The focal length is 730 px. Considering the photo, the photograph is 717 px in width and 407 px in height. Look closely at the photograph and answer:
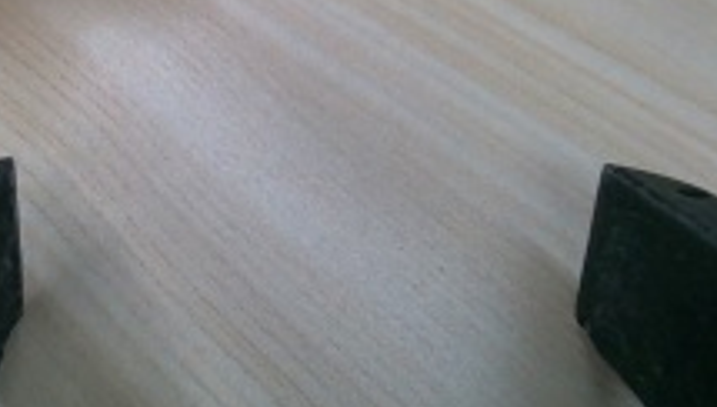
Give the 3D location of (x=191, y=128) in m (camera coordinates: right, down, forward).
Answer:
(-0.027, -0.012, 0.114)

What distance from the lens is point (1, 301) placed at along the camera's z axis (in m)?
0.080

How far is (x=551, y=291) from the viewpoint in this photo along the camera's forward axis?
0.112m

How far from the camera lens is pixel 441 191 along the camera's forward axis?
116 mm

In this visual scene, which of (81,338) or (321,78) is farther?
(321,78)

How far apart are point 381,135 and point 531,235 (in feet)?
0.089

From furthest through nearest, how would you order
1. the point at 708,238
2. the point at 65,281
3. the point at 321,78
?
the point at 321,78 → the point at 65,281 → the point at 708,238

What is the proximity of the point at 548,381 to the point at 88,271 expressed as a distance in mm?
66

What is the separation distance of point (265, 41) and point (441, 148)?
3.5 cm

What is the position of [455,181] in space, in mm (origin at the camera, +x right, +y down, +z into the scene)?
(14, -4, 117)

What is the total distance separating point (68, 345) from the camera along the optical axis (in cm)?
9.7

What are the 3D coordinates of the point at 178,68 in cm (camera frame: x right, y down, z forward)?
(-3.0, -2.3, 11.8)

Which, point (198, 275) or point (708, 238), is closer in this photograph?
point (708, 238)

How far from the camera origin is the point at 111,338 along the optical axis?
3.86 inches

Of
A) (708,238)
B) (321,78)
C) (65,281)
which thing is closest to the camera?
(708,238)

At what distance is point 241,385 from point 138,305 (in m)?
0.018

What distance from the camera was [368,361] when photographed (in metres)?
0.103

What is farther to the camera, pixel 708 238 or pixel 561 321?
pixel 561 321

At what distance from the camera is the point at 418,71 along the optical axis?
4.92 inches

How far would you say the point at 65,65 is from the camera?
115 mm

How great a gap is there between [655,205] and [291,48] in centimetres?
6.3

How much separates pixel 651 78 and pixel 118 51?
91 mm

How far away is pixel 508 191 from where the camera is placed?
0.118 meters
